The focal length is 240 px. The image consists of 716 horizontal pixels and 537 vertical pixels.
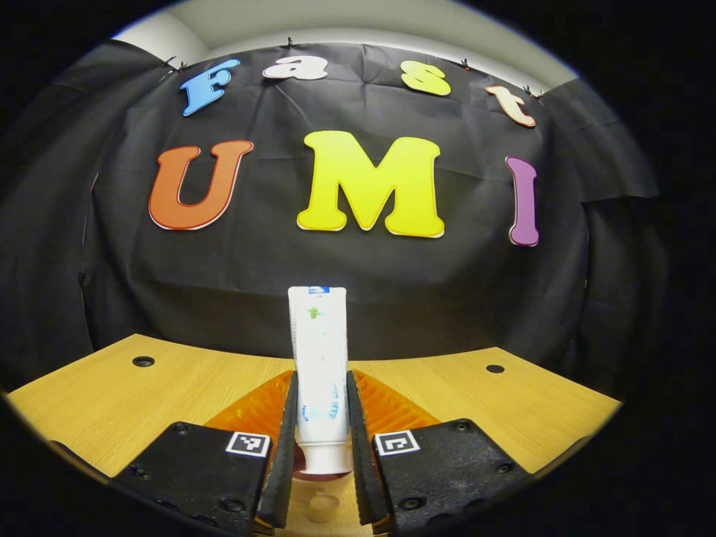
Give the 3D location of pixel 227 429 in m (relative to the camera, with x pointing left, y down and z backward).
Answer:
(0.050, 0.075, -0.064)

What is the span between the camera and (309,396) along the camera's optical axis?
10.5 cm

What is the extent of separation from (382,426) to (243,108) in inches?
32.14

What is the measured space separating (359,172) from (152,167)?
0.59 m

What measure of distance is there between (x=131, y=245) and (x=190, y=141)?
14.68 inches

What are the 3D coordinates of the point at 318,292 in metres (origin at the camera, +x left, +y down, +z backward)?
(0.021, 0.015, -0.124)

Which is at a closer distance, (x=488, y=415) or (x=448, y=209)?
(x=488, y=415)

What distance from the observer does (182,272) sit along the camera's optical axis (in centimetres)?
45.5

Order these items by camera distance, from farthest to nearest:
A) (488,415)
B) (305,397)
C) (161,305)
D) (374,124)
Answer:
(374,124) > (161,305) > (488,415) > (305,397)

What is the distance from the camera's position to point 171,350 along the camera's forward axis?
0.41 metres

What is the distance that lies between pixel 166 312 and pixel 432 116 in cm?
97.9

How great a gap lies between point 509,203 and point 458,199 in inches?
7.29

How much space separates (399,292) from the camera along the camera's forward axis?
0.54 m

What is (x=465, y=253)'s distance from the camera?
1.856 ft

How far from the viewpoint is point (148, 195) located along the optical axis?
0.43 m

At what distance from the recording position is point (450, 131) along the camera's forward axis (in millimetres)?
571

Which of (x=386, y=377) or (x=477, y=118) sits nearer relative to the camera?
(x=386, y=377)

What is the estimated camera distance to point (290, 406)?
0.308 ft

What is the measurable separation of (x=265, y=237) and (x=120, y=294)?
0.47 meters

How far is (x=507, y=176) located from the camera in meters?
0.58

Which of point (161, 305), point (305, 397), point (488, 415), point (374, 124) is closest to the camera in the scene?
point (305, 397)

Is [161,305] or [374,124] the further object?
[374,124]

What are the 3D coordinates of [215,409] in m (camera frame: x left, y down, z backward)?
(0.214, 0.256, -0.263)
